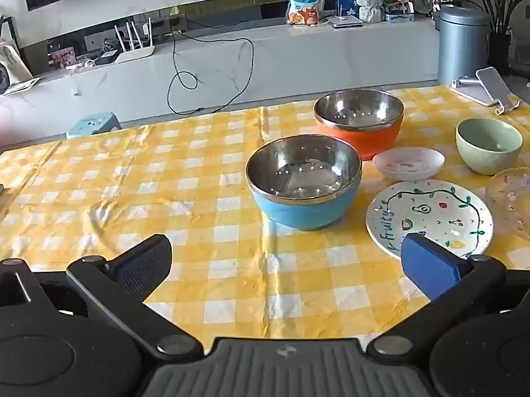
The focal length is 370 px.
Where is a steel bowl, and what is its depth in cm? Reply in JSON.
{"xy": [304, 179], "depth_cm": 42.0}
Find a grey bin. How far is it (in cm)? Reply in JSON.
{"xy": [463, 28], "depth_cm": 144.2}
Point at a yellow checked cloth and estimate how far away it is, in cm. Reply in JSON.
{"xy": [247, 276], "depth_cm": 35.8}
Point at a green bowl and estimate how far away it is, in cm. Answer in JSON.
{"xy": [488, 153], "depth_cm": 40.8}
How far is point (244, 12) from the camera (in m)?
1.804
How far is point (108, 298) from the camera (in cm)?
7.4
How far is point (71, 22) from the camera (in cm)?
167.5
